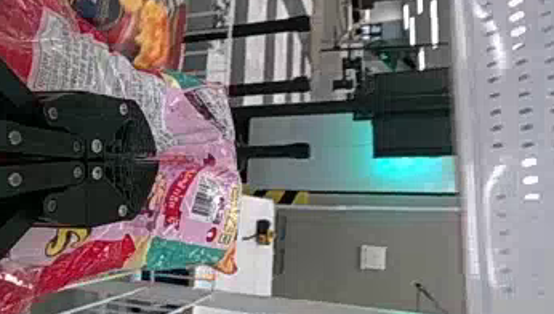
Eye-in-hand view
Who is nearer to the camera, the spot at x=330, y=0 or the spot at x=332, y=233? the spot at x=332, y=233
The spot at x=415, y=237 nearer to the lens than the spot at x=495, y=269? no
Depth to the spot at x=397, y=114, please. ~1.26 m
